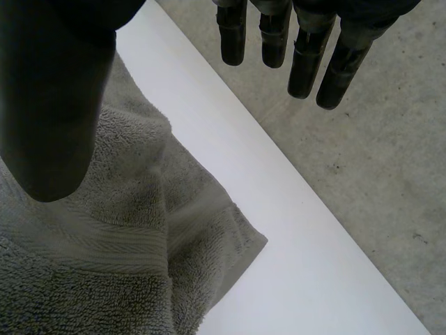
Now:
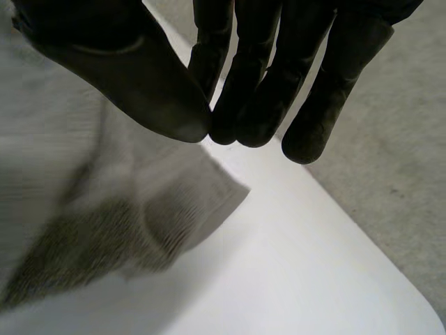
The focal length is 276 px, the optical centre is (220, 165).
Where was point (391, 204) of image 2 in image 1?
[413, 248]
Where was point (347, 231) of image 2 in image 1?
[365, 275]
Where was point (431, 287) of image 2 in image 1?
out of view
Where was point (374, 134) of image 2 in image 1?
[399, 174]
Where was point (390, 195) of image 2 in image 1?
[413, 239]
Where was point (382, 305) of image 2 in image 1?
out of view
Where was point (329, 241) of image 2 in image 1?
[346, 290]
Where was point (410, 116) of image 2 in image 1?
[439, 160]
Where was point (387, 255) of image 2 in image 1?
[406, 302]
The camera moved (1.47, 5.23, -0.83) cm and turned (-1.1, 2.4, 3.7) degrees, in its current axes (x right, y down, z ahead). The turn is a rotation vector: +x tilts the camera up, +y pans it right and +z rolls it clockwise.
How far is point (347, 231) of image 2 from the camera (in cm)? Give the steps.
Same point in image 1: (365, 275)
Lens distortion: small
With the camera's turn undone = (365, 275) rotated by (1.1, -2.4, -3.7) degrees = (356, 258)
Parallax in y = 258 - 231 = 27 px
Pixels from centre = 258 - 165 = 93 px
Depth = (focal length * move down - pixels from centre * move ahead) / parallax = (276 * 5.23 - 93 * (-0.83)) / 27 = (1443.48 - (-77.19)) / 27 = 1520.67 / 27 = 56.3 cm
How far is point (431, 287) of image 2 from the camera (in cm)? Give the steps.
Same point in image 1: out of view, so can't triangulate
Depth by eye ~ 56.4 cm
